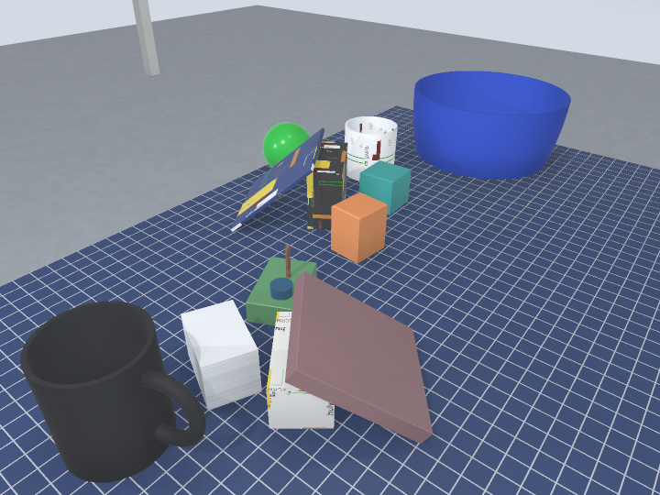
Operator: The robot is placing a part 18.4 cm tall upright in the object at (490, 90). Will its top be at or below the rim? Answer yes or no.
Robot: No.
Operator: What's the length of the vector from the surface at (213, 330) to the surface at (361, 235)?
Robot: 18.6 cm.
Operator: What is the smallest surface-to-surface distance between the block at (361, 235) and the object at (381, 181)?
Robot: 5.8 cm.
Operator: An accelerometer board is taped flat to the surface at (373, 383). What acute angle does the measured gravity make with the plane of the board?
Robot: 57°.
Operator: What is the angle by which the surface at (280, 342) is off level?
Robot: 0°.
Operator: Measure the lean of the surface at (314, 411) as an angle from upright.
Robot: 0°.
